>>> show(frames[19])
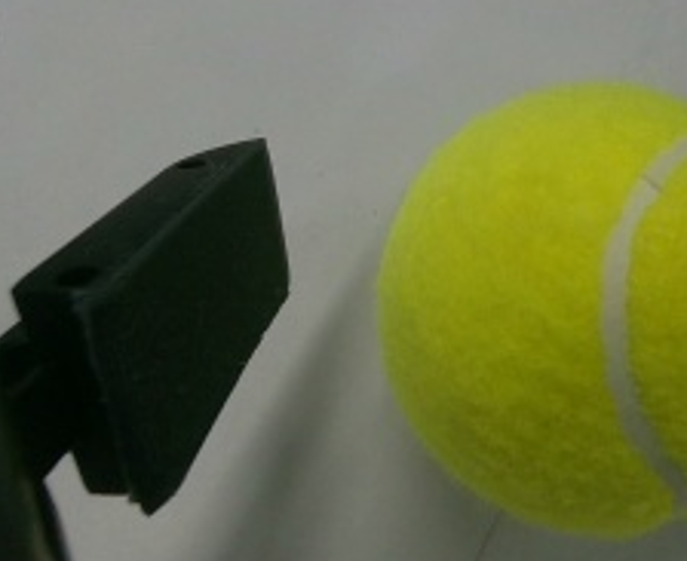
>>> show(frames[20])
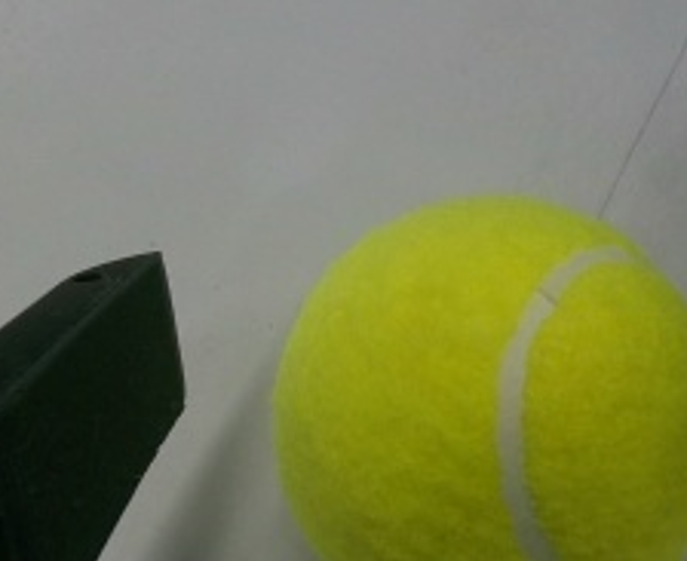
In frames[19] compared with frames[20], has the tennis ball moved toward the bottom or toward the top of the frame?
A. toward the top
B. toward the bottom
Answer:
A. toward the top
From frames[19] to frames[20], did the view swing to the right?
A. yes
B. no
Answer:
A. yes
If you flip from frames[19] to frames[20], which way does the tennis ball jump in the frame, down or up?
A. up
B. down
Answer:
B. down
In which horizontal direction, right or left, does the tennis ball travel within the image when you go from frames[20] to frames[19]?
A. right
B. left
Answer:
A. right
